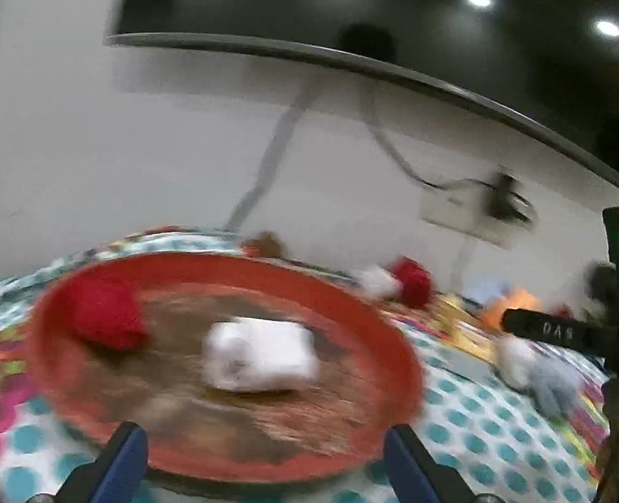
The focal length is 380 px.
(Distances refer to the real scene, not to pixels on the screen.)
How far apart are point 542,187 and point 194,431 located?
25.78 inches

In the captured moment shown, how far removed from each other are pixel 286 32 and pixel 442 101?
0.265m

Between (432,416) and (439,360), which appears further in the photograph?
(439,360)

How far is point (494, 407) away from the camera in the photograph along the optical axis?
0.330 m

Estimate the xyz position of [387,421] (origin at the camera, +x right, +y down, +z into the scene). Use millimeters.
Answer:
(61, 124, 259)

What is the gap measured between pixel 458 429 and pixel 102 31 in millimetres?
754

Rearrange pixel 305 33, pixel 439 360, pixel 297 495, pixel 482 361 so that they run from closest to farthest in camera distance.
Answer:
pixel 297 495 → pixel 482 361 → pixel 439 360 → pixel 305 33

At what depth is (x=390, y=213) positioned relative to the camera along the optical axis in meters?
0.600

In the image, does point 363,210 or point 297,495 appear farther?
point 363,210

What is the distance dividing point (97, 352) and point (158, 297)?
122mm

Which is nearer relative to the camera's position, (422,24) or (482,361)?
(482,361)

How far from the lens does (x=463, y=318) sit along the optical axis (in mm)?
488

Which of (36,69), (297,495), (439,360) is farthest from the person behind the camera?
(36,69)

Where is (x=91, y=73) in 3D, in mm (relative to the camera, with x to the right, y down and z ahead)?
(-357, -330, 529)

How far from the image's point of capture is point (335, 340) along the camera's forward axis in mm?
384

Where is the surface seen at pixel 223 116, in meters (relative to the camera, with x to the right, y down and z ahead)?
(-0.128, -0.215, 0.559)

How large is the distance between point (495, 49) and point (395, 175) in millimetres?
260

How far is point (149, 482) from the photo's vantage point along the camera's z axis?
0.165 m

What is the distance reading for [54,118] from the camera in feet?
1.798

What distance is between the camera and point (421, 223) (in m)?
0.603

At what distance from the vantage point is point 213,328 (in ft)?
1.141

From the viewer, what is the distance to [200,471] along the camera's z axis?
14.4 centimetres

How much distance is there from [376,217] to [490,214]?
0.188 meters
